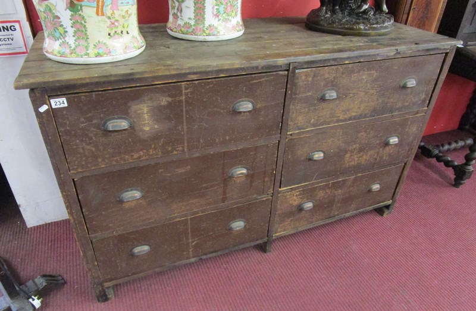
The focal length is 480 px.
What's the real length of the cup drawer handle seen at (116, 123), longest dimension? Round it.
0.1m

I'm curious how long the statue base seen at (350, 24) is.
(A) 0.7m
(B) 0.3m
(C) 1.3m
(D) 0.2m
(B) 0.3m

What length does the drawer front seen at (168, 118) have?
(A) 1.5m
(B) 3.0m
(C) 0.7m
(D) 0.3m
(C) 0.7m

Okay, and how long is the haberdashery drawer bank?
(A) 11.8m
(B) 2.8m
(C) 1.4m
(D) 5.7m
(C) 1.4m

